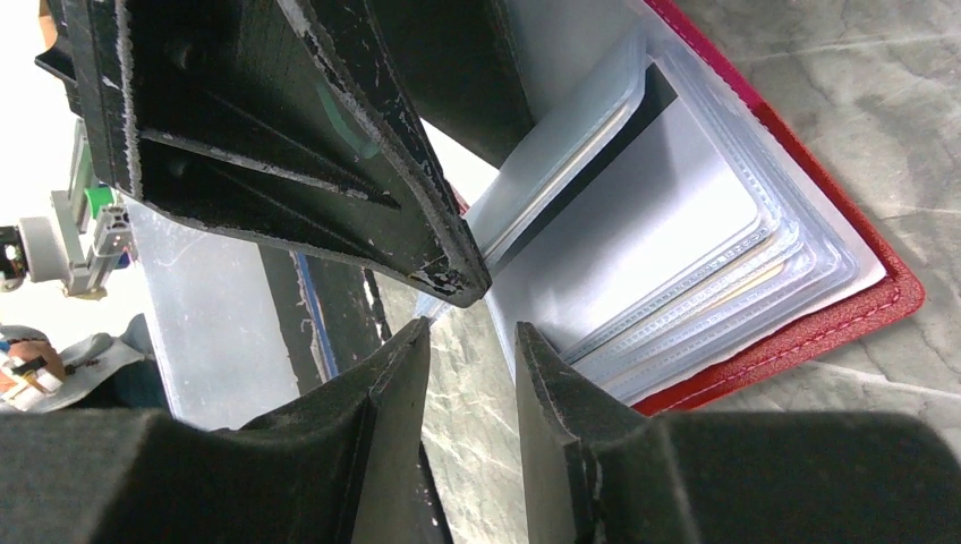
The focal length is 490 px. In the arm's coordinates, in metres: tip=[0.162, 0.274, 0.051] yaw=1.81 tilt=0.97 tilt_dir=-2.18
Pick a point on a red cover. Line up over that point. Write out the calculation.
Red cover: at (825, 329)
Where the gripper would land: (553, 304)
Offset right in the picture ≈ 0.085 m
Offset up in the picture ≈ 0.013 m, ignoring height (the point only appears below the landing spot because of the viewpoint)
Picture right, in the arm's axes = (cos(yaw), sin(yaw)) = (cos(1.81), sin(1.81)) = (-0.237, 0.972)
Picture up, in the arm's axes = (-sin(yaw), cos(yaw)) = (-0.972, -0.237)
Move = offset right * picture right + offset up * picture up = 0.085 * (-0.237, 0.972) + 0.013 * (-0.972, -0.237) = (-0.033, 0.080) m
Target = tip + move = (0.162, 0.274) + (-0.033, 0.080) = (0.129, 0.354) m
Length of the move = sqrt((-0.033)^2 + 0.080^2) = 0.087 m
Lined up to begin with (within 0.02 m)? 0.087 >= 0.02, so no
